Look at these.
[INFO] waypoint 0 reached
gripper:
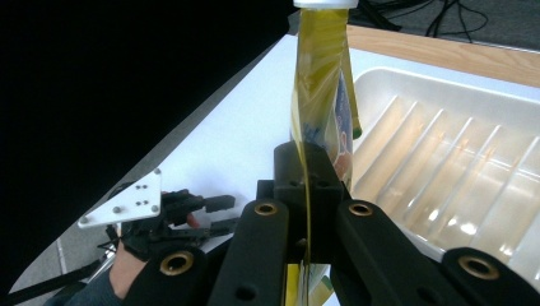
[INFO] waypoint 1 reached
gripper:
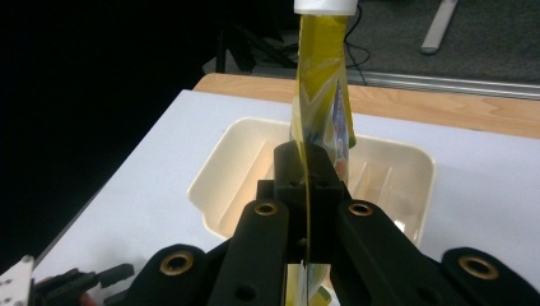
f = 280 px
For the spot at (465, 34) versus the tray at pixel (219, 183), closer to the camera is the tray at pixel (219, 183).
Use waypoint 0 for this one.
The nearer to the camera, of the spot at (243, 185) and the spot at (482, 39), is the spot at (243, 185).
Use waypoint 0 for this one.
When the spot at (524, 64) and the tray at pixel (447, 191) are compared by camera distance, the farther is the spot at (524, 64).
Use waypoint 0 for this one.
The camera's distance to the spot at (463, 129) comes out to 284 mm.
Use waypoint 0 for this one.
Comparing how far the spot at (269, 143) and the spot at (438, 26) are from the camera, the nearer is the spot at (269, 143).
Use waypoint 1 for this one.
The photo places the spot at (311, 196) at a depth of 80 mm.
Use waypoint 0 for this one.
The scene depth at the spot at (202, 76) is 1157 mm.
